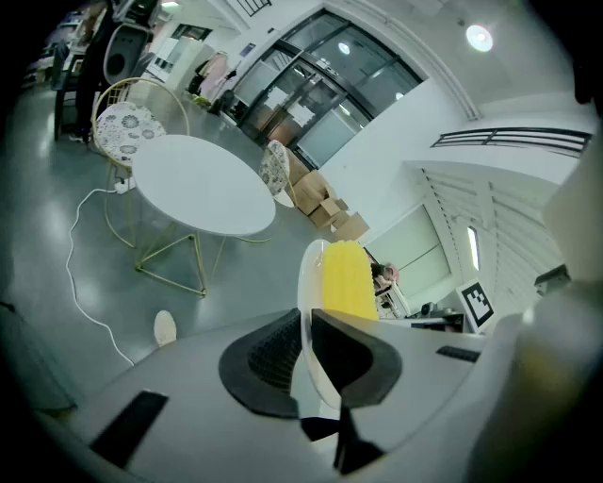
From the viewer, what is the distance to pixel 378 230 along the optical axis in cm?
353.0

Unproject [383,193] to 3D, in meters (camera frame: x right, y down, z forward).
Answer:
(1.935, -1.146, 3.077)

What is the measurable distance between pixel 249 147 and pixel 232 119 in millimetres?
1346

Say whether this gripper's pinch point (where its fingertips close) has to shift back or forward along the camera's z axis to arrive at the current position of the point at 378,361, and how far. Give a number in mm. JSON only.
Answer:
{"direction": "back", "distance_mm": 64}

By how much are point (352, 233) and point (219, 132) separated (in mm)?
3698

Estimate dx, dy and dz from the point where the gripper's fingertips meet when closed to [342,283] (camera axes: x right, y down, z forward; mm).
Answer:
(28, -15, 16)

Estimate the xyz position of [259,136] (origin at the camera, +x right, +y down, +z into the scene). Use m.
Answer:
(-1.135, -2.726, 3.124)

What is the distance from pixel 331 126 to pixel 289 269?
344.1 cm

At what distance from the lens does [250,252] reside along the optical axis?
117.9 centimetres

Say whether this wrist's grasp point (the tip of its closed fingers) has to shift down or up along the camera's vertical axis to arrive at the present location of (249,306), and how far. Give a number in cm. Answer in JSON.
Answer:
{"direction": "down", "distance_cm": 38.5}

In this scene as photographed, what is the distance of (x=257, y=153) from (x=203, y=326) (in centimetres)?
341.2

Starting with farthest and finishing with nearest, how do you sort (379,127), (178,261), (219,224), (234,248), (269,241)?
(379,127)
(269,241)
(234,248)
(178,261)
(219,224)

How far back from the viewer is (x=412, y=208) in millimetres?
3077

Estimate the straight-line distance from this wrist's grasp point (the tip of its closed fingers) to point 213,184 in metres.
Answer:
0.448

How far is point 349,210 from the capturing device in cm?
342.3

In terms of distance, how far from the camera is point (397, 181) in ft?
9.439

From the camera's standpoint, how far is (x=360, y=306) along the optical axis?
11.9cm

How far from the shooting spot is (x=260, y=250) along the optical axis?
1.285 m

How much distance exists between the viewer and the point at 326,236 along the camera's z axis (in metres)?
2.868

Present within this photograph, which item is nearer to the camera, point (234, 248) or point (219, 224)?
point (219, 224)

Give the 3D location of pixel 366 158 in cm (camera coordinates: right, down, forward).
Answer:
(142.4, -187.3, 278.3)

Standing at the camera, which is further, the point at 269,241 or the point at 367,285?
the point at 269,241

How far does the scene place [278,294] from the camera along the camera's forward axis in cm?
113.3

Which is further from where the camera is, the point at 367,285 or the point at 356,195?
the point at 356,195

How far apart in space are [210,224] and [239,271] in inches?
31.51

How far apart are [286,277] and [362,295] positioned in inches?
49.66

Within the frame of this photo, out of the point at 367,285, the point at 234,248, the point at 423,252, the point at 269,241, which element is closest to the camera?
the point at 367,285
